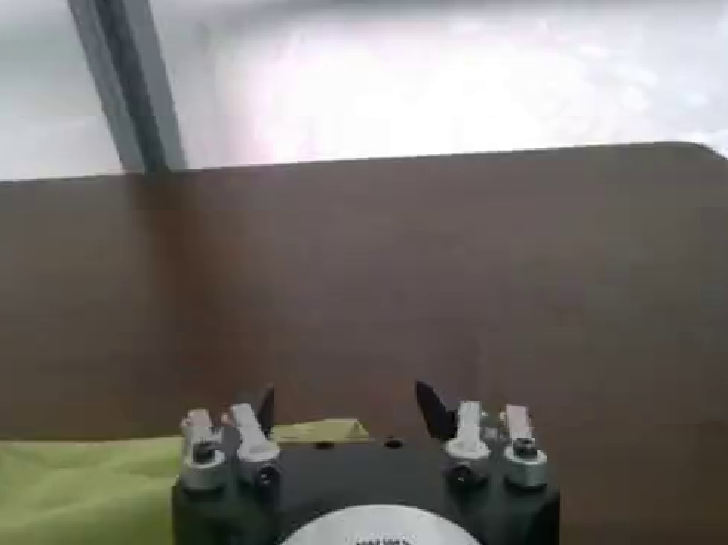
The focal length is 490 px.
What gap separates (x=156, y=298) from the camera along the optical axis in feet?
1.13

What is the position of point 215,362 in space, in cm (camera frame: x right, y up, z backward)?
(-9.1, -5.5, -29.0)

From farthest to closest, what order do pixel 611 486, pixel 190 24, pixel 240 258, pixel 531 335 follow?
pixel 190 24, pixel 240 258, pixel 531 335, pixel 611 486

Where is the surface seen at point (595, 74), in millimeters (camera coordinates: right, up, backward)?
(312, 268, -681)

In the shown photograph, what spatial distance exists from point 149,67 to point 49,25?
0.423 feet

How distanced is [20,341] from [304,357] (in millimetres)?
197

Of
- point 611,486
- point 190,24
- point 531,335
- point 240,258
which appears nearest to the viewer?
point 611,486

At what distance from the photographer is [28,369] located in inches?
11.22

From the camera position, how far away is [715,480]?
22.4 cm

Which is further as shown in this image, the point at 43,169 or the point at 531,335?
the point at 43,169

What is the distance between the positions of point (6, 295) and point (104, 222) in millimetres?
118

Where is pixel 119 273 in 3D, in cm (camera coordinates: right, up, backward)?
(-19.7, -0.1, -37.3)

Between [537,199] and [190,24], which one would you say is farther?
[190,24]

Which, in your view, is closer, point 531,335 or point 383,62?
point 531,335

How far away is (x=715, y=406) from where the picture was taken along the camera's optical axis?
25.7 centimetres

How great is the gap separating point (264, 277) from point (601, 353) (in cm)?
22.9

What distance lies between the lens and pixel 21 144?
66.7 centimetres

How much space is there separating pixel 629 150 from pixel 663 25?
252 millimetres

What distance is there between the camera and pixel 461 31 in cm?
64.0

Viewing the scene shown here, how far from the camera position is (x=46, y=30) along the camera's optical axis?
595mm

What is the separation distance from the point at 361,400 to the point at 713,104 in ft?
2.40

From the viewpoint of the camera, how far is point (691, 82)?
0.69m

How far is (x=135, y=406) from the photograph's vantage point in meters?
0.26
